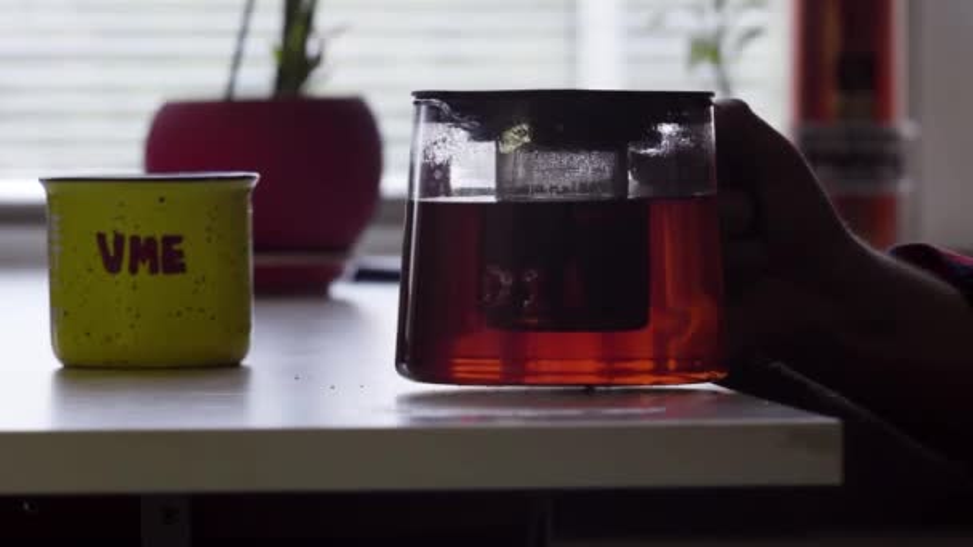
Input: Looking at the picture, what's the actual width of the red flower pot at (292, 175)? Round it.
Output: 15 cm
Input: Give your best guess for how wide the yellow mug at (151, 269) is. Round it.
Output: 9 cm
Input: Determine the physical width of the glass teapot at (560, 240). Round it.
Output: 12 cm
